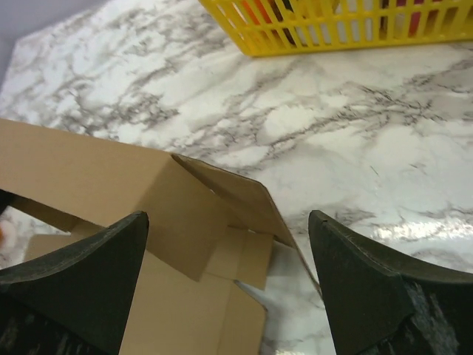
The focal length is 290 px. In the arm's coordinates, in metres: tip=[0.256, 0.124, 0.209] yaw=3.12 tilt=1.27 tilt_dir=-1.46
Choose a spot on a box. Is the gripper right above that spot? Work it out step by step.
Box: pixel (216, 221)
Where the gripper would land: (306, 255)
Gap right in the image ≈ -0.043 m
Gap up in the image ≈ 0.016 m
Image right, in the arm's axes = (cos(yaw), sin(yaw)) = (cos(3.12), sin(3.12)) = (-1.000, 0.022)
Image up, in the arm's axes = (-sin(yaw), cos(yaw)) = (-0.022, -1.000)
Move = gap right × image right + gap up × image up = -0.043 × (-1.000, 0.022) + 0.016 × (-0.022, -1.000) = (0.043, -0.017) m
New position = tip + move = (0.256, 0.124) + (0.043, -0.017) = (0.299, 0.107) m
Length of the move = √(0.043² + (-0.017)²) = 0.046 m
Lined up (within 0.02 m)? 0.046 ≥ 0.02, so no
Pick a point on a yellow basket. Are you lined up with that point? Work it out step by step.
Yellow basket: pixel (267, 27)
Where the gripper would land: (306, 255)
Gap right in the image ≈ -0.006 m
Gap up in the image ≈ 0.255 m
Image right, in the arm's axes = (cos(yaw), sin(yaw)) = (cos(3.12), sin(3.12)) = (-1.000, 0.022)
Image up, in the arm's axes = (-sin(yaw), cos(yaw)) = (-0.022, -1.000)
Move = gap right × image right + gap up × image up = -0.006 × (-1.000, 0.022) + 0.255 × (-0.022, -1.000) = (0.000, -0.255) m
New position = tip + move = (0.256, 0.124) + (0.000, -0.255) = (0.256, -0.131) m
Length of the move = √(0.000² + (-0.255)²) = 0.255 m
Lined up (within 0.02 m)? 0.255 ≥ 0.02, so no
